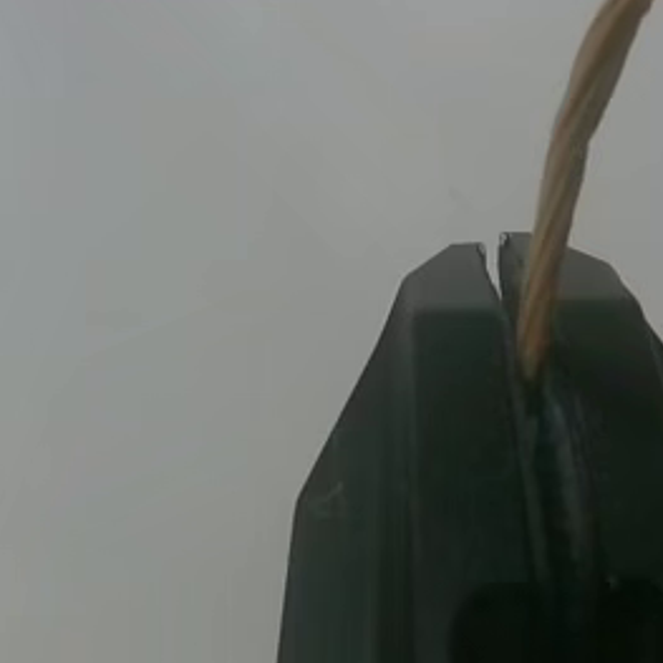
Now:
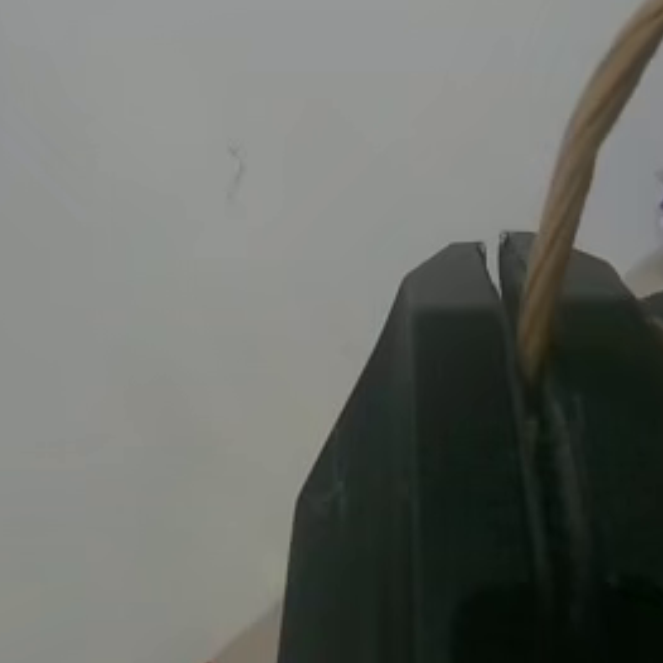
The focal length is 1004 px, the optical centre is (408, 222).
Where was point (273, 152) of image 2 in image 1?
[501, 217]
